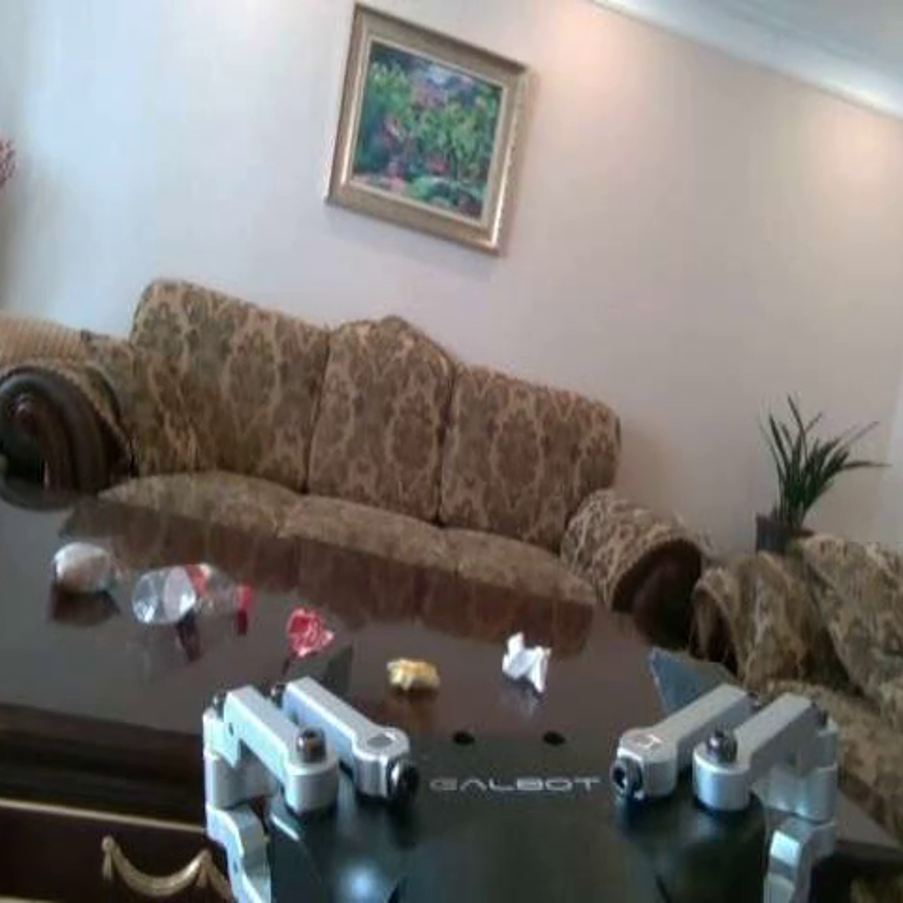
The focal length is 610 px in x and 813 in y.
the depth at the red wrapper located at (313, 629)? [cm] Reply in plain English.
Along the camera's viewing axis, the red wrapper located at (313, 629) is 90.8 cm out.
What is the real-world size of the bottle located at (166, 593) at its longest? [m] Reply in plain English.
Physically, the bottle located at (166, 593) is about 0.192 m in length.
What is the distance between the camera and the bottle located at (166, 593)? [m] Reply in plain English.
From the viewpoint of this photo, the bottle located at (166, 593) is 0.905 m away.
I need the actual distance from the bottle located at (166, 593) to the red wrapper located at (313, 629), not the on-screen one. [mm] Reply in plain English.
Between the bottle located at (166, 593) and the red wrapper located at (313, 629), the distance is 222 mm.
